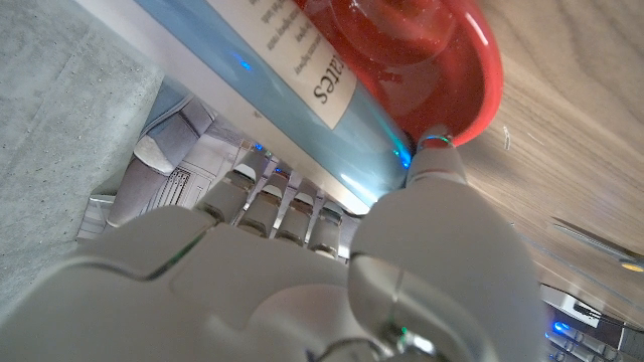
Question: Can you see the bowl? Write 1 for yes and 0 for no.
Answer: 1

